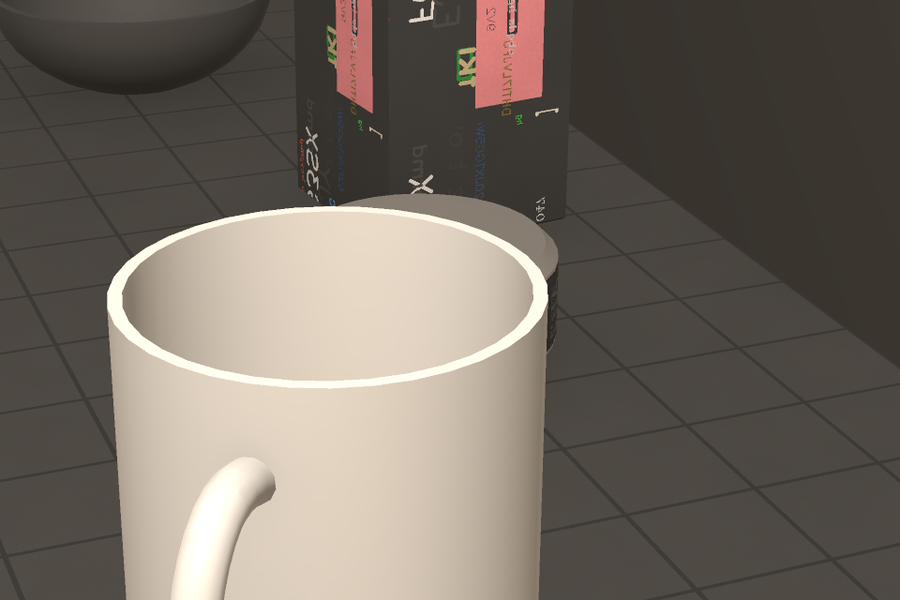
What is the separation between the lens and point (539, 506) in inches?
17.42

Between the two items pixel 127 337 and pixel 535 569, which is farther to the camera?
pixel 535 569

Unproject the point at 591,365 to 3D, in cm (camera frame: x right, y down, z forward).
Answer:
(4.4, 2.0, 64.5)

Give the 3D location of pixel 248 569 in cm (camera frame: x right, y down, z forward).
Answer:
(-3.9, 5.3, 40.8)

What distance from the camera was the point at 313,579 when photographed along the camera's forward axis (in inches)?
16.00

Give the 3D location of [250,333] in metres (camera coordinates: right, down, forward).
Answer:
(-0.045, 0.008, 0.475)

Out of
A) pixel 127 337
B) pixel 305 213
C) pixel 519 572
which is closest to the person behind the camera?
pixel 127 337

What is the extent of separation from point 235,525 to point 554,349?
285mm

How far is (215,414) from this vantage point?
39.6 centimetres

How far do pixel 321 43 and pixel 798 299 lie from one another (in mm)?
189

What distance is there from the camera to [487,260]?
45.6cm

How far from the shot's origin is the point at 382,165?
711mm

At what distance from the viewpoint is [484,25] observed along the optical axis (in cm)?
70.4

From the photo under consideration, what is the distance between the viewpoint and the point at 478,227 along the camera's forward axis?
25.73 inches

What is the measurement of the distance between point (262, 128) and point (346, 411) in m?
0.457

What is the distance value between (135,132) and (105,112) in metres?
0.029

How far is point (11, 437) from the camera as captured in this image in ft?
1.964

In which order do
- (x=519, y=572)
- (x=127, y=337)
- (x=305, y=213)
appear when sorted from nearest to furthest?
(x=127, y=337), (x=519, y=572), (x=305, y=213)

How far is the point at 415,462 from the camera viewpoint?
0.400 metres

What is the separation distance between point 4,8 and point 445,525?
49.8 cm

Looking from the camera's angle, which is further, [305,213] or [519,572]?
[305,213]

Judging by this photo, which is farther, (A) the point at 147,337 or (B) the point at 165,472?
(A) the point at 147,337

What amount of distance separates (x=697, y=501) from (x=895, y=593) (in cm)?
6.4
